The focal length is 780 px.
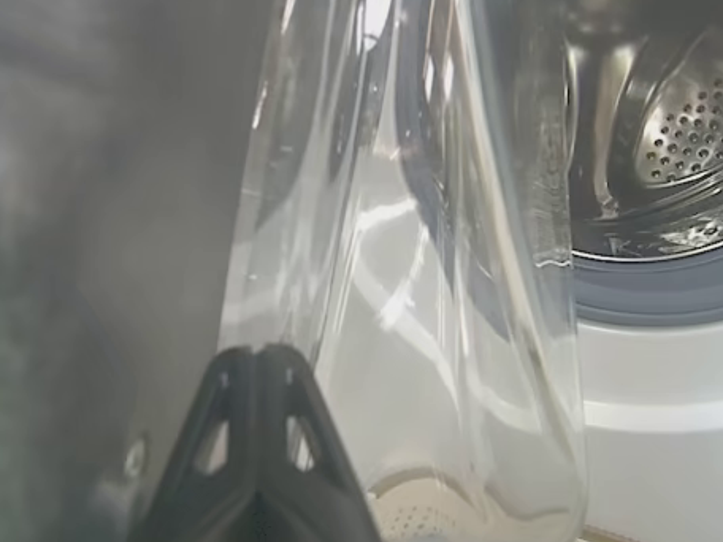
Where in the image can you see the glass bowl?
(438, 149)

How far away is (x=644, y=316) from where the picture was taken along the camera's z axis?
0.566 meters

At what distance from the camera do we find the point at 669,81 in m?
0.522

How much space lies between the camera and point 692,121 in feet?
1.746

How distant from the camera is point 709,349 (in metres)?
0.573

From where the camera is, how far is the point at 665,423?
587mm

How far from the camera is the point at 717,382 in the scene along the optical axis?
0.581 meters

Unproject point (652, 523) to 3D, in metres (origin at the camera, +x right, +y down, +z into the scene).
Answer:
(0.225, 0.198, 0.627)

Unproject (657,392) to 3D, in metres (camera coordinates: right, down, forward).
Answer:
(0.213, 0.090, 0.590)

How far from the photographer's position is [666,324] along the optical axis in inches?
22.37

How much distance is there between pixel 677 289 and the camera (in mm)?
562
